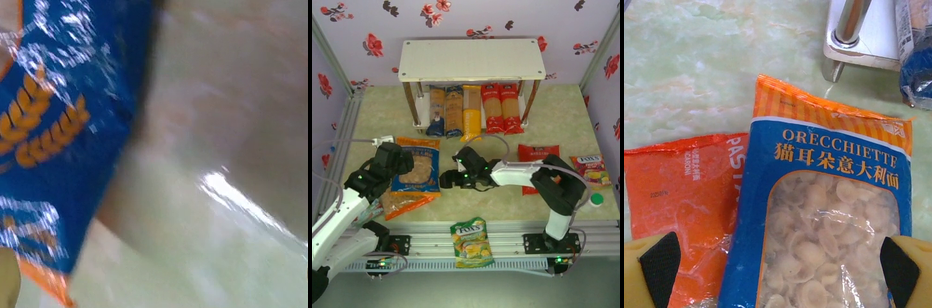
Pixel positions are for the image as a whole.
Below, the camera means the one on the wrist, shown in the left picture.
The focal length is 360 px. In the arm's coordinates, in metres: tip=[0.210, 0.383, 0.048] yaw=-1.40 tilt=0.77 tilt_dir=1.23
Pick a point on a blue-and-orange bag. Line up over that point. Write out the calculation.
Blue-and-orange bag: pixel (43, 63)
Spot straight below the gripper: (228, 224)
Offset right in the image ~ -0.048 m
Offset up in the image ~ 0.053 m
Image right, in the arm's axes = (cos(yaw), sin(yaw)) = (cos(-1.40), sin(-1.40)) = (0.170, -0.985)
Image up, in the arm's axes = (-sin(yaw), cos(yaw)) = (0.985, 0.170)
Move = offset right * image right + offset up * image up = -0.048 * (0.170, -0.985) + 0.053 * (0.985, 0.170) = (0.044, 0.056) m
Target = tip + move = (0.210, 0.383) + (0.044, 0.056) = (0.254, 0.439) m
Length of the move = sqrt(0.044**2 + 0.056**2) = 0.071 m
Already lined up (within 0.02 m)? 0.071 >= 0.02, so no
